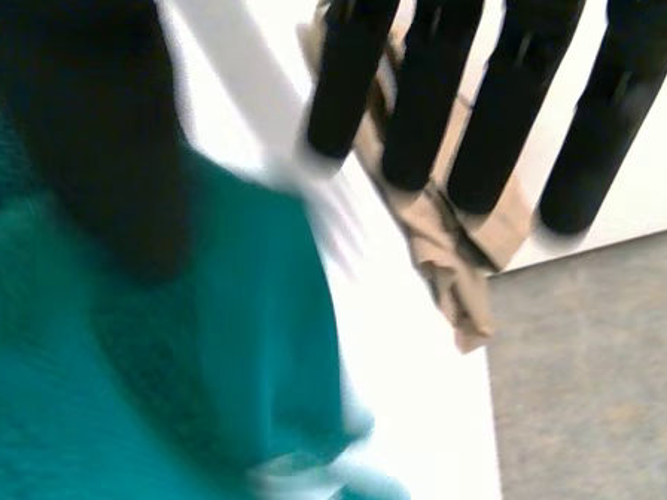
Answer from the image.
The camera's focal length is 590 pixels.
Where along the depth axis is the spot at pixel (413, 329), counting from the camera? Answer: About 49.0 centimeters from the camera.
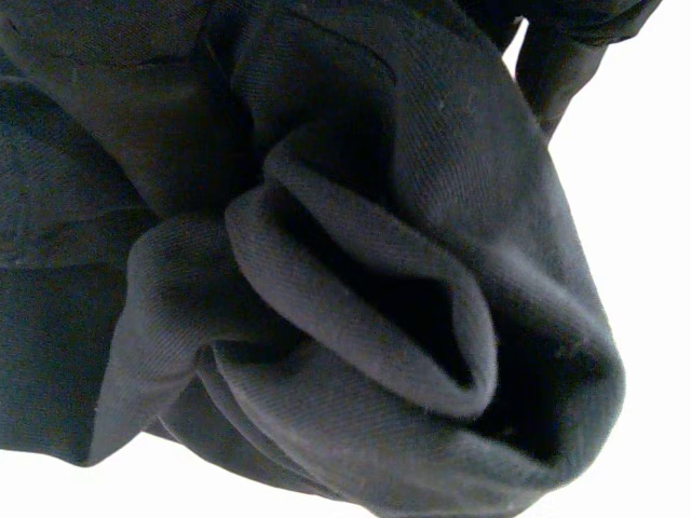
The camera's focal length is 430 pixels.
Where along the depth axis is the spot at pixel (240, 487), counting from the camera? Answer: About 46.9 centimeters from the camera.
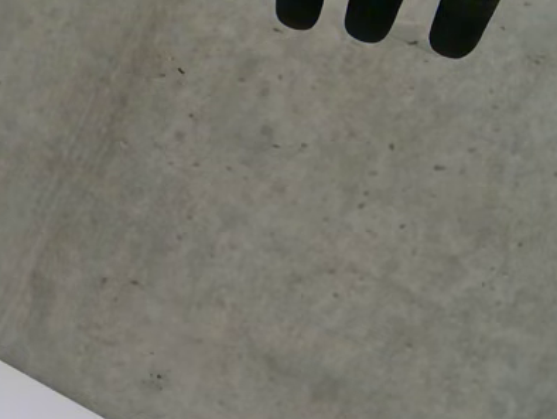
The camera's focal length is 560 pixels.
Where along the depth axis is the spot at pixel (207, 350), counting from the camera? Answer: About 66.8 centimeters from the camera.
